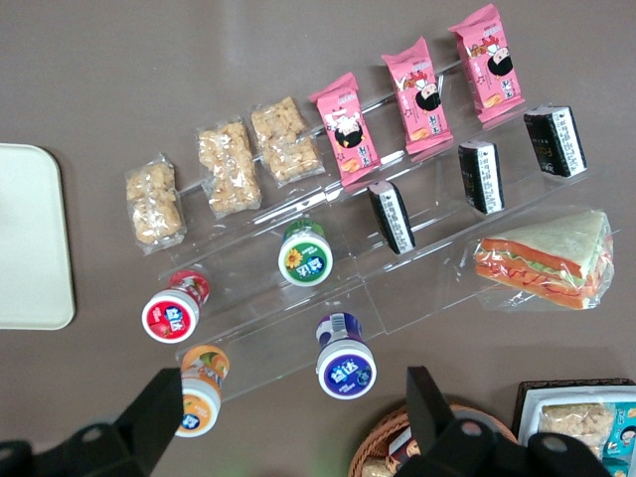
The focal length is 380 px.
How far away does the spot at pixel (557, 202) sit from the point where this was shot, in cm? 56.0 centimeters
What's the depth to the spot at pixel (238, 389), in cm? 61.8 centimeters
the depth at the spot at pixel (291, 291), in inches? 22.8 inches
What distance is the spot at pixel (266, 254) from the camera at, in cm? 56.1 centimeters
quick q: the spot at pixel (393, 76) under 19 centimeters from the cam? No
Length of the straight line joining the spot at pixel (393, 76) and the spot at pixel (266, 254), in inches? 11.5 inches
